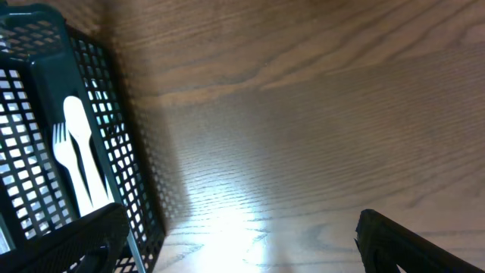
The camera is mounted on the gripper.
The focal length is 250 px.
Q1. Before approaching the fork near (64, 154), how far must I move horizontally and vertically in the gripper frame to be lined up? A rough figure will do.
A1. left by 22 cm, then down by 7 cm

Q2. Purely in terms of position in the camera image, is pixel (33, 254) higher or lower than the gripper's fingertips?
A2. lower

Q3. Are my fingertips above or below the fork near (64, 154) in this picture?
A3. below

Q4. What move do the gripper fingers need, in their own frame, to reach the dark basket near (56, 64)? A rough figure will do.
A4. left by 22 cm, then up by 3 cm, then forward by 23 cm

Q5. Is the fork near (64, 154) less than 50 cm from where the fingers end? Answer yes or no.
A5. yes

